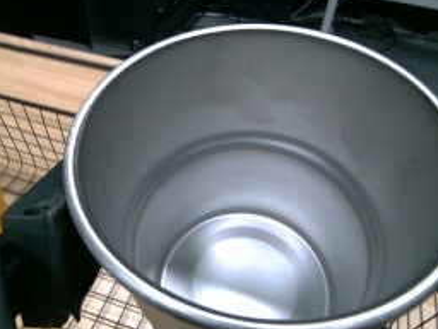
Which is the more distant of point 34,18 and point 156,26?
point 156,26

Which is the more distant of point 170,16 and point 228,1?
point 228,1

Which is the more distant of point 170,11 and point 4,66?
point 170,11

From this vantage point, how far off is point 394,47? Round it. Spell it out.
one hundred sixty-seven centimetres

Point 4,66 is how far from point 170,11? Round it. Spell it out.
one hundred thirty-two centimetres

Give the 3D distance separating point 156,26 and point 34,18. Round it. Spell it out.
forty-seven centimetres

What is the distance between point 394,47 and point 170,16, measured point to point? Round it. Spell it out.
one hundred two centimetres

